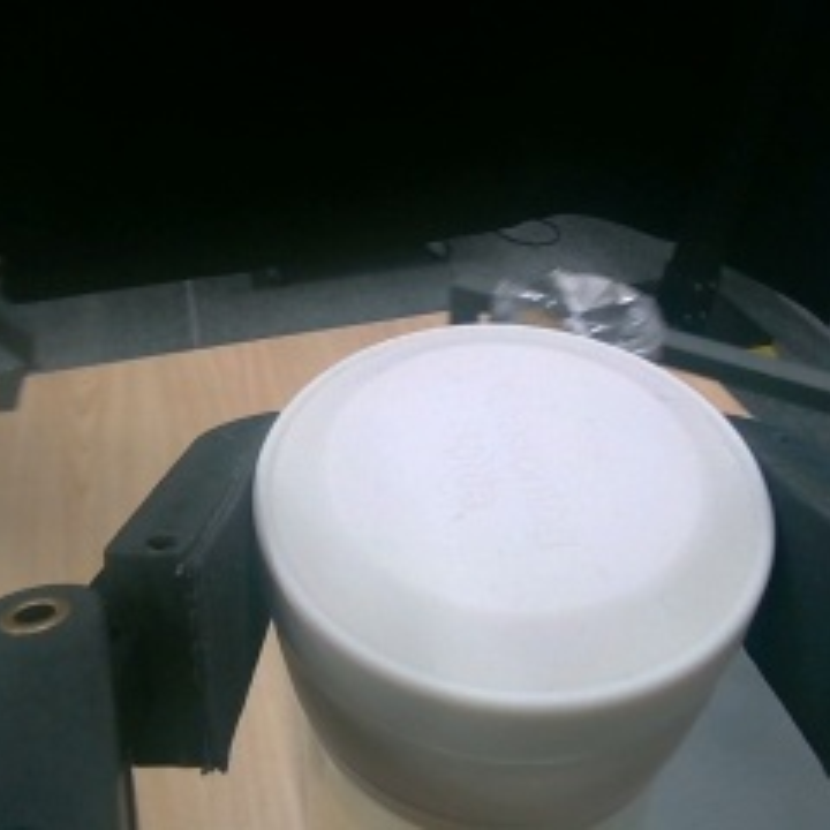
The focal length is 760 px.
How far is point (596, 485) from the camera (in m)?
0.082
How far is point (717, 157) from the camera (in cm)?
161.6
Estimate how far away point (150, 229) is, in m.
1.583
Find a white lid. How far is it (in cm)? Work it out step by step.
Location: (517, 534)
Opposite edges: (257, 511), (769, 511)
Size in the image = 769 - 257 = 512 px
Actual size: about 5.4 cm
Distance = focal length * actual size / size in the image = 760 * 5.4 / 512 = 8.0 cm
